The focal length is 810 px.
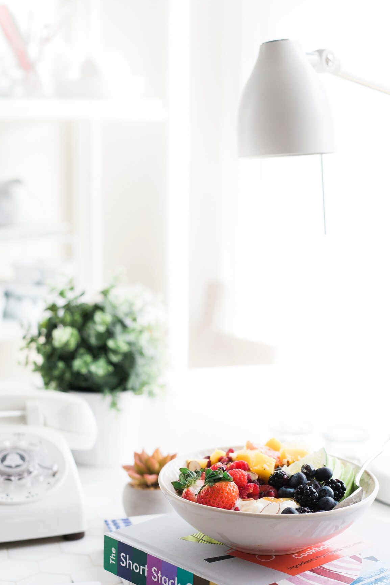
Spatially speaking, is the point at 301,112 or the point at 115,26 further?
the point at 115,26

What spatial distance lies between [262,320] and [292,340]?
188mm

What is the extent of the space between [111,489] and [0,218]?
3.24ft

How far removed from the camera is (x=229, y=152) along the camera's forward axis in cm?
252

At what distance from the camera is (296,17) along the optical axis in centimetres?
217

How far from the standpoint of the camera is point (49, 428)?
3.74 ft

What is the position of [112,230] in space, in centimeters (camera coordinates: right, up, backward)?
(-25, 19, -247)

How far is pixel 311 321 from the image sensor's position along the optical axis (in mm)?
2160

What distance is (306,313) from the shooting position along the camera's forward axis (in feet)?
7.17

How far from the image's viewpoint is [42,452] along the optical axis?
1.09 m

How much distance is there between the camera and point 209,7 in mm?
2473

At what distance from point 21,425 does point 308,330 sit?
1.18m

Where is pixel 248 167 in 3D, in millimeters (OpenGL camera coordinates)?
(162, 373, -2417)

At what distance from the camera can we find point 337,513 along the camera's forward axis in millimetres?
751

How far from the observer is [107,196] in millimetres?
2458

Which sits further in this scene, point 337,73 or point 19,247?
point 19,247

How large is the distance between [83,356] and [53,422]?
0.58ft

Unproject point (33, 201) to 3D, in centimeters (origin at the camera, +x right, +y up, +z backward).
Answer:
(-41, 23, -206)

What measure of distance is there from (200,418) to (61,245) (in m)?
1.04

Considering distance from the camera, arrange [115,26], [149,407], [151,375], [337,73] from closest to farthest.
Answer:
[337,73] < [151,375] < [149,407] < [115,26]

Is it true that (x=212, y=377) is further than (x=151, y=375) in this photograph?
Yes

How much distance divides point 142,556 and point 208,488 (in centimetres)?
11

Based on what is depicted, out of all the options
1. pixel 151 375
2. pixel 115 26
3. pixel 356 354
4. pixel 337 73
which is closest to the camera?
pixel 337 73
